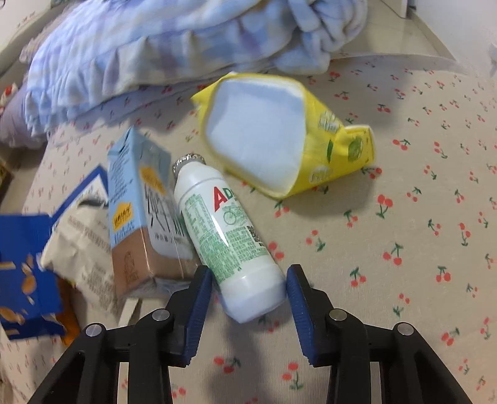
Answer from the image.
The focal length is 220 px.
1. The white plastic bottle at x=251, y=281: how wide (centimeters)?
Approximately 3.4 cm
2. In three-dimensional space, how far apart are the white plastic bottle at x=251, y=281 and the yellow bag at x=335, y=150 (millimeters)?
Approximately 78 mm
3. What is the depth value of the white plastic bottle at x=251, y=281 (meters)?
Approximately 0.101 m
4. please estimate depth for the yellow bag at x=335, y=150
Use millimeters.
Approximately 105 mm
